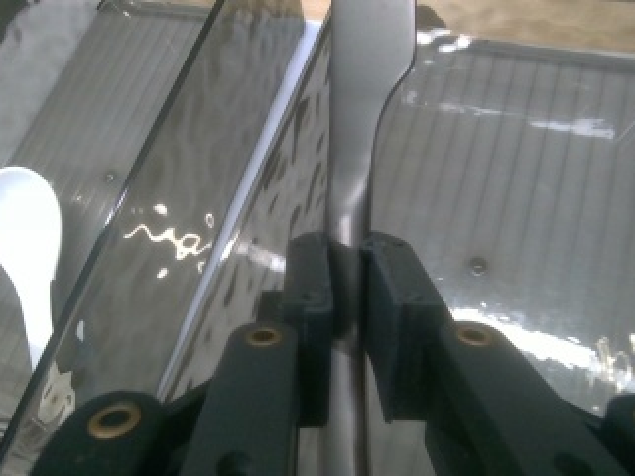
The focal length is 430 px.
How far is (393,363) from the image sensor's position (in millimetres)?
73

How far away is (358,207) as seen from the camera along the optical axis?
8.2 cm

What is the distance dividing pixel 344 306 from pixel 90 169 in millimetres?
215

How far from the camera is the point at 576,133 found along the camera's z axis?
0.685 feet

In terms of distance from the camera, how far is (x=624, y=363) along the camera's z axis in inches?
6.76

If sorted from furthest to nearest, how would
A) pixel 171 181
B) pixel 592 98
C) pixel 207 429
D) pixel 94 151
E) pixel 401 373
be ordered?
pixel 94 151 > pixel 592 98 > pixel 171 181 > pixel 401 373 > pixel 207 429

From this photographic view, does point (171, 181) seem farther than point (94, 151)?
No

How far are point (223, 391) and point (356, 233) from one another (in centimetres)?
3.9

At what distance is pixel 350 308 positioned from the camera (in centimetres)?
8.3

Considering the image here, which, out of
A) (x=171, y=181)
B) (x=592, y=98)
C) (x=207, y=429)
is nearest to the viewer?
(x=207, y=429)

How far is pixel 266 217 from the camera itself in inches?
5.84

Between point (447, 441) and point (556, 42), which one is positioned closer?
point (447, 441)

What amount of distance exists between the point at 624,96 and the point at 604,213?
0.212ft

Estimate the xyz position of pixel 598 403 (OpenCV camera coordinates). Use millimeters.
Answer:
(108, 64, 168)

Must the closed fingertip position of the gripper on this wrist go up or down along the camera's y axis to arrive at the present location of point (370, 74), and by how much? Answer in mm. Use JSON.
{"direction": "up", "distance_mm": 37}

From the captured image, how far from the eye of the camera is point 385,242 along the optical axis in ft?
0.276

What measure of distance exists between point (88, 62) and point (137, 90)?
0.048 meters

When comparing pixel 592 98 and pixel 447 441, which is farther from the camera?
pixel 592 98

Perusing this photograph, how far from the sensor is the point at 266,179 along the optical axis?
141 millimetres

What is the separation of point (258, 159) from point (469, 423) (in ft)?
0.627

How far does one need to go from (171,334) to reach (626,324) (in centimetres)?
19.2

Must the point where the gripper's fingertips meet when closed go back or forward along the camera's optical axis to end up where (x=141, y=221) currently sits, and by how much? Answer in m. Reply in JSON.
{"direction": "forward", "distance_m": 0.041}

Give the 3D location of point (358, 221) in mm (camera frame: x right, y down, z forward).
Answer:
(8, -3, 82)

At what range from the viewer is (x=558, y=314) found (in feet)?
0.596

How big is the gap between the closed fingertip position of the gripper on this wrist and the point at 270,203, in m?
0.046

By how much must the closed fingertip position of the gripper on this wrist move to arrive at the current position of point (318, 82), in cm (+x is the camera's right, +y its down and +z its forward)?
(-0.6, -6.5, 5.0)

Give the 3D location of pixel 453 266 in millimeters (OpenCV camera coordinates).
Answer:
(61, 13, 195)
